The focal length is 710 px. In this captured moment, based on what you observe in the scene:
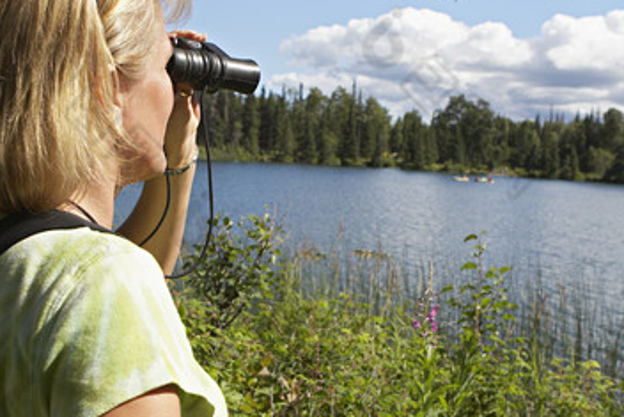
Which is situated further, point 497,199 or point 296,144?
point 296,144

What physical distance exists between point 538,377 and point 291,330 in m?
1.77

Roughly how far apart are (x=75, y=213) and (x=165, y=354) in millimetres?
250

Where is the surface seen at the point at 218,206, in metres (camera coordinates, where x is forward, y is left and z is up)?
(14.30, 1.90, 0.02)

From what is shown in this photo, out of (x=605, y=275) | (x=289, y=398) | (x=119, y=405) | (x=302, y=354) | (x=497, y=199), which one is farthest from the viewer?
(x=497, y=199)

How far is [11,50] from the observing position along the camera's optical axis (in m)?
0.88

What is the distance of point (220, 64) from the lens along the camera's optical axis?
5.04 feet

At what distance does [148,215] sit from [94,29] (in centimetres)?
75

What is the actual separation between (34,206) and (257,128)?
55394 millimetres

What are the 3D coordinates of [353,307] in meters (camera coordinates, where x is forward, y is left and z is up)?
(5.53, -0.32, -0.78)

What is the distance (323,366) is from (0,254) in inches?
115

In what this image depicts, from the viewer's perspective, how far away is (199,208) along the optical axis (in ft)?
32.8

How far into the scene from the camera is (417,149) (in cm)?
2060

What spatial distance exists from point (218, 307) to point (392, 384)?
4.73 ft

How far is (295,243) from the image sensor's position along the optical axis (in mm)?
9796

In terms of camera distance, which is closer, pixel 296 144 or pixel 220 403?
pixel 220 403

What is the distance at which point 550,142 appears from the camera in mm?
25600

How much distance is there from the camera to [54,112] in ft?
2.92

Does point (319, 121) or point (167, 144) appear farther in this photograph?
point (319, 121)

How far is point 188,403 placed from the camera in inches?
29.5

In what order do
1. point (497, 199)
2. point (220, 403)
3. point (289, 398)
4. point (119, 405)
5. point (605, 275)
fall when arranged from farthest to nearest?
1. point (497, 199)
2. point (605, 275)
3. point (289, 398)
4. point (220, 403)
5. point (119, 405)

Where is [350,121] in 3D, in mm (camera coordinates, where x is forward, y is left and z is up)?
(15327, -770, 1804)

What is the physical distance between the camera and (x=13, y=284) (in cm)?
73
